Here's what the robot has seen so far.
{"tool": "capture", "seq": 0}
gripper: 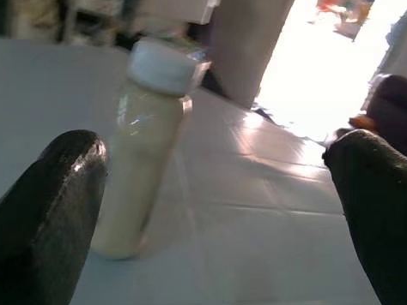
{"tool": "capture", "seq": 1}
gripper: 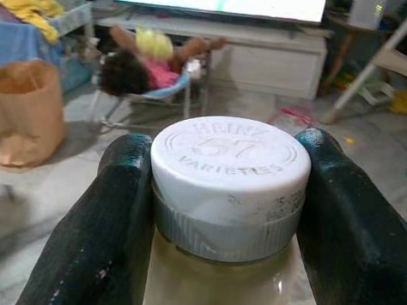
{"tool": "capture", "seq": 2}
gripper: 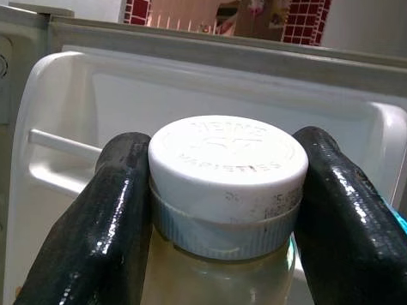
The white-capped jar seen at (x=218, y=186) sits 2.7 inches from the camera.
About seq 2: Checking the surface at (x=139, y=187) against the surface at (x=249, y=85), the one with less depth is the surface at (x=139, y=187).
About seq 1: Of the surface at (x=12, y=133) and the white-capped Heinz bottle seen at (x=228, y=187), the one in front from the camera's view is the white-capped Heinz bottle seen at (x=228, y=187).
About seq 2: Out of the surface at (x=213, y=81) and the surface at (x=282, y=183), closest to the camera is the surface at (x=282, y=183).
